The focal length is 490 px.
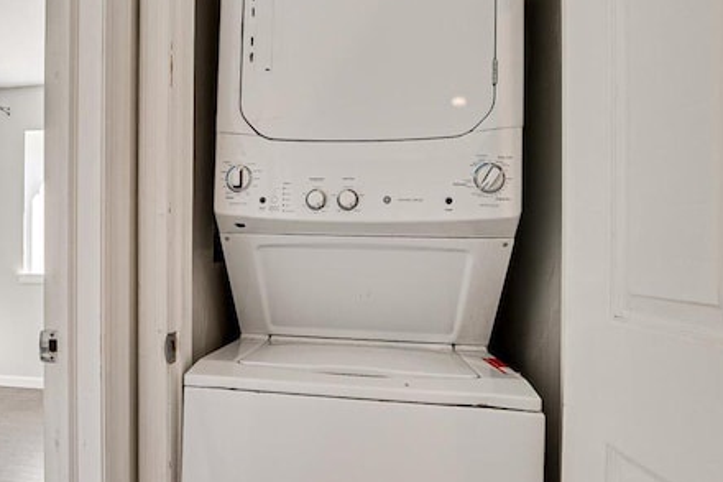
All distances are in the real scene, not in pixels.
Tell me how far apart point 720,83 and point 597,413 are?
1.52ft

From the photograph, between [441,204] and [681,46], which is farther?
[441,204]

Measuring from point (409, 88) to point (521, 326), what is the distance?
25.3 inches

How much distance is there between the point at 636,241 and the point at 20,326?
14.9 feet

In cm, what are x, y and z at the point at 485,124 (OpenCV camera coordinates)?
(25, -24, 107)

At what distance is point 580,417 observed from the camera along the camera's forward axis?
80cm

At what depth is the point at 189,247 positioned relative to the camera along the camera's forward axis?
101 centimetres

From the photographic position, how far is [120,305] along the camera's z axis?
0.89 metres

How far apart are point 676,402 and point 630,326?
123mm

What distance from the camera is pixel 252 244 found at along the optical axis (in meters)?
1.14

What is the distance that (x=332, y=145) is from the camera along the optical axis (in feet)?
3.55

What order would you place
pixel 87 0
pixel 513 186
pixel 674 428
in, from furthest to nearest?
pixel 513 186 > pixel 87 0 > pixel 674 428

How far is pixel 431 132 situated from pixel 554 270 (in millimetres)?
386

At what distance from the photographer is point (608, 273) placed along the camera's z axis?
0.75 m

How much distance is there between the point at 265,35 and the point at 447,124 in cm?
46

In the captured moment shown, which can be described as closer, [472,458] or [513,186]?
[472,458]

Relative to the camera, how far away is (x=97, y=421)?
0.85m

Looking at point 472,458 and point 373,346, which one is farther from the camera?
point 373,346

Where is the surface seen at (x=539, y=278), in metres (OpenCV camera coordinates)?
(0.39, 0.09, 1.16)

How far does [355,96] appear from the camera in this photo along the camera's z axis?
1.08 m

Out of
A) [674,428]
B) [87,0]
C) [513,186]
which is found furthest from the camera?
[513,186]

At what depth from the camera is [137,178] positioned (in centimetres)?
93

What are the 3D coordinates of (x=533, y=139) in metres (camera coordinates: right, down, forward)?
(0.41, -0.25, 1.26)
